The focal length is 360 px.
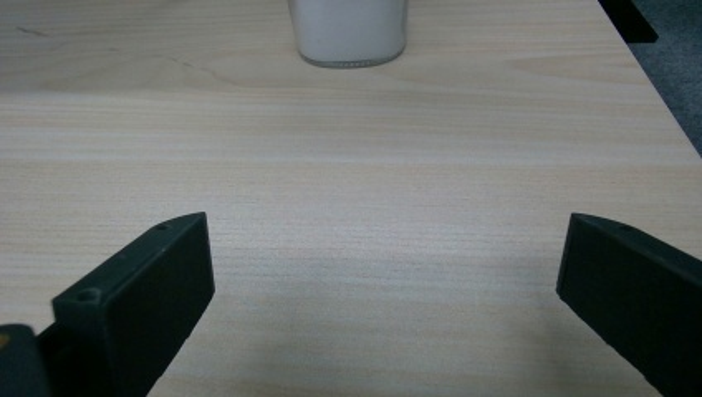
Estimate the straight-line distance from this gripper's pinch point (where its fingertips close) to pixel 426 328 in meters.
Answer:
0.062

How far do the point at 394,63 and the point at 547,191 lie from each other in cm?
13.4

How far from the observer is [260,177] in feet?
0.664

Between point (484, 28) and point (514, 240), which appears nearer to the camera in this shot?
point (514, 240)

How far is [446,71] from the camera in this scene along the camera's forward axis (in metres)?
0.244

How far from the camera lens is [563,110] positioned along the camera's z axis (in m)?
0.215

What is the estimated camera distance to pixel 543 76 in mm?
233

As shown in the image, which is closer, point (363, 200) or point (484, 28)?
point (363, 200)

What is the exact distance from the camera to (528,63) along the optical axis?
0.242 metres

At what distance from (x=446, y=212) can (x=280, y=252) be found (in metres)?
0.084

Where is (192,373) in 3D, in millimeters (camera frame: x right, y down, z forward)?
(-63, 70, 143)

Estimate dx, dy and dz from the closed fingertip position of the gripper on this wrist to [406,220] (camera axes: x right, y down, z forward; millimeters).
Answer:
(19, 5, 67)

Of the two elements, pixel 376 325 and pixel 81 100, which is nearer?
pixel 376 325

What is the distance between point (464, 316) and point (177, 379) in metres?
0.118

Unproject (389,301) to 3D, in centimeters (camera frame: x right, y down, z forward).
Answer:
(1.7, 4.5, 15.5)

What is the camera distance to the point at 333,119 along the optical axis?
22.6cm

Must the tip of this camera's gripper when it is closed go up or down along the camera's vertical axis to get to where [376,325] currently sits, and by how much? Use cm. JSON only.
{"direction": "down", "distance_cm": 4.6}

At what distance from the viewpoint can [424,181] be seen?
0.193m

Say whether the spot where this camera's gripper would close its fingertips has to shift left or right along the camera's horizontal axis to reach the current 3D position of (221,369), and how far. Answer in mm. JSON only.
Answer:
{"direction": "left", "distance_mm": 60}

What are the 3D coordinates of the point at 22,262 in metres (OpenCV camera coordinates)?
(-0.164, 0.032, 0.179)

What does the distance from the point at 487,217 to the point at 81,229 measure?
210 millimetres

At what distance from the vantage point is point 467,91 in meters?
0.231

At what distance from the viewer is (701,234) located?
16.3 cm

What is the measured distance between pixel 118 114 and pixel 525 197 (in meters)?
0.261

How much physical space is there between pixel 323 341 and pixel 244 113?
0.510ft
